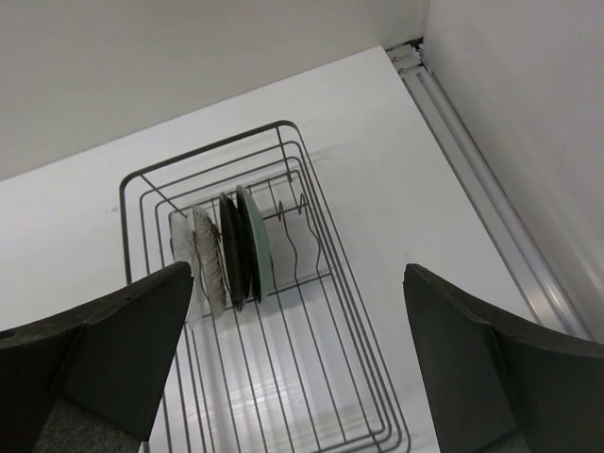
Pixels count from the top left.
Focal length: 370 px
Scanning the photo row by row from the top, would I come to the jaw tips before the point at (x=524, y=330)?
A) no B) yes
B
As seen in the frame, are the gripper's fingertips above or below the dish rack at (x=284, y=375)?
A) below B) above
B
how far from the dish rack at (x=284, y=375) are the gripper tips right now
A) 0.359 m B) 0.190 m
A
